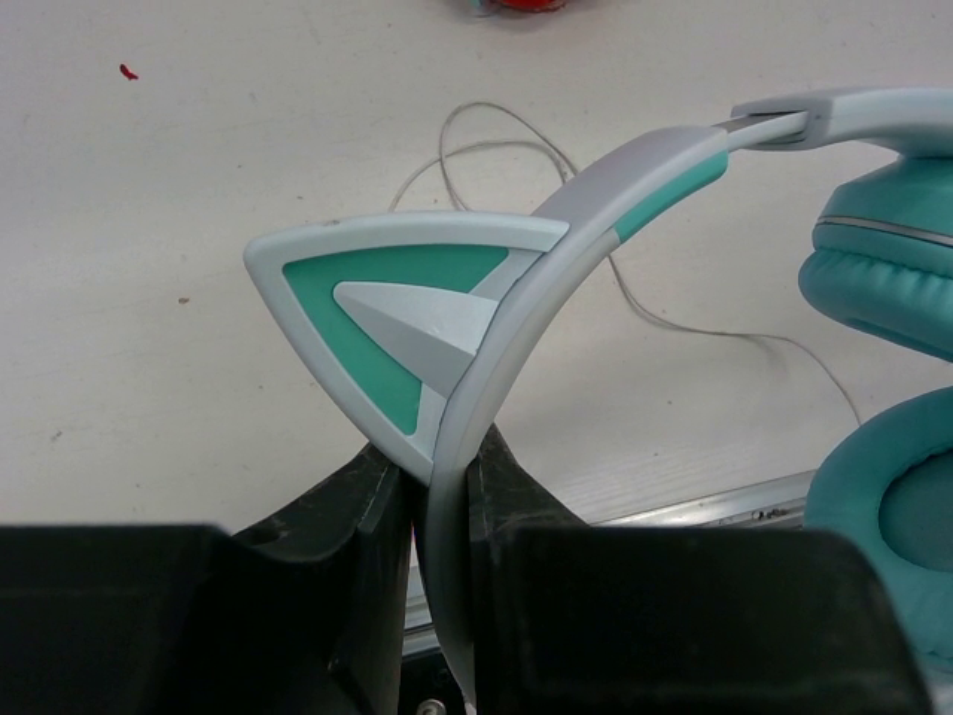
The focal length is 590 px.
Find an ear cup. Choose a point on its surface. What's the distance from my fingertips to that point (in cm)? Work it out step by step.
Where the fingertips would meet: at (444, 429), depth: about 14.9 cm
Ear cup: at (879, 271), depth: about 12.1 cm
Forward = object depth - fingertip depth = 12.1 - 14.9 = -2.8 cm
Right of the fingertips: about 9.2 cm
Down from the fingertips: about -3.6 cm
Total distance = sqrt(forward^2 + right^2 + down^2) = sqrt((-2.8)^2 + 9.2^2 + (-3.6)^2) = 10.3 cm
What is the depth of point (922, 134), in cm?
10.6
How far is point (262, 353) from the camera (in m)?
0.397
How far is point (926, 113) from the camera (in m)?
0.102
